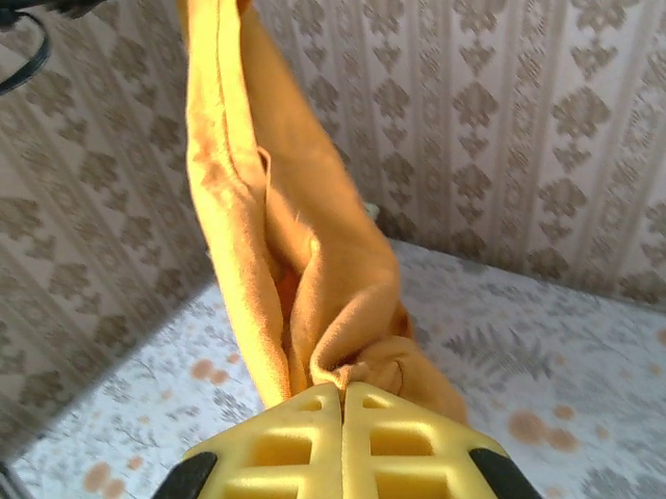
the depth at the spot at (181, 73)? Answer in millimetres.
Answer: Estimated at 763 millimetres.
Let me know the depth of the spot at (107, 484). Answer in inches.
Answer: Maybe 22.4 inches.
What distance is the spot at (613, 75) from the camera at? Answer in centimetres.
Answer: It's 48.9 centimetres away.
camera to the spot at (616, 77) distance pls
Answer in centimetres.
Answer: The depth is 48.9 centimetres.
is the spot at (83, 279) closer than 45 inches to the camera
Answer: yes
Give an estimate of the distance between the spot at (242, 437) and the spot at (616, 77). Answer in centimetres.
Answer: Just about 60.2 centimetres.
